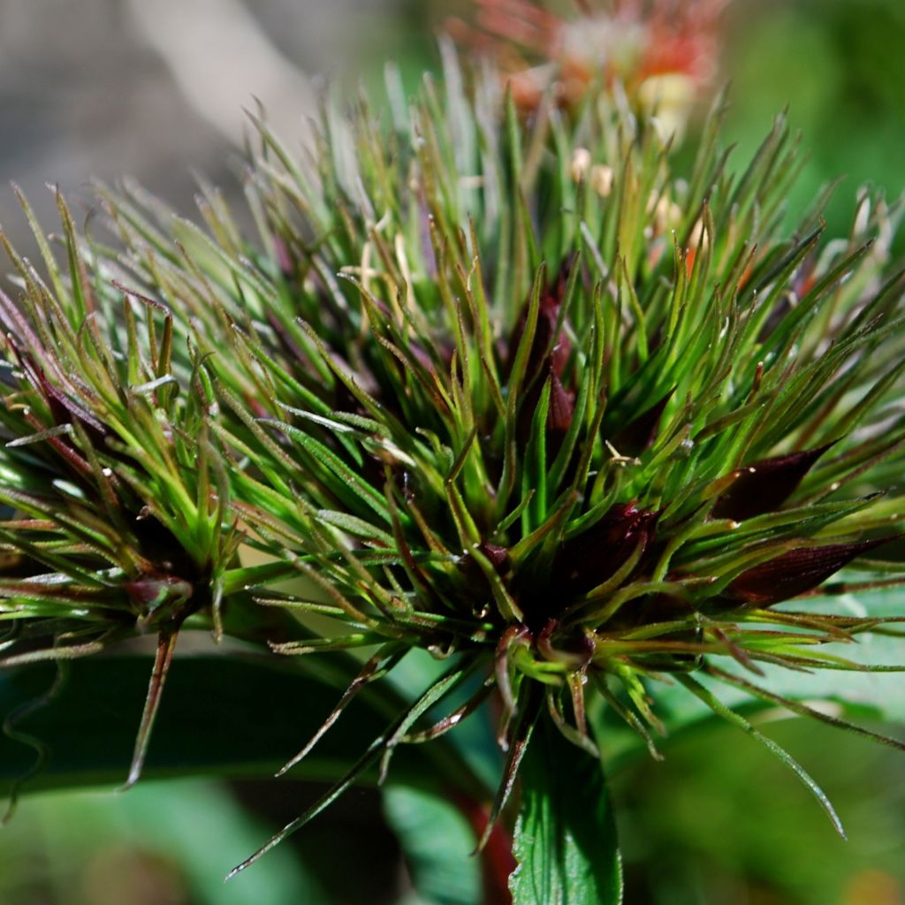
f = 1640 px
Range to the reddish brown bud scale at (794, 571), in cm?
12
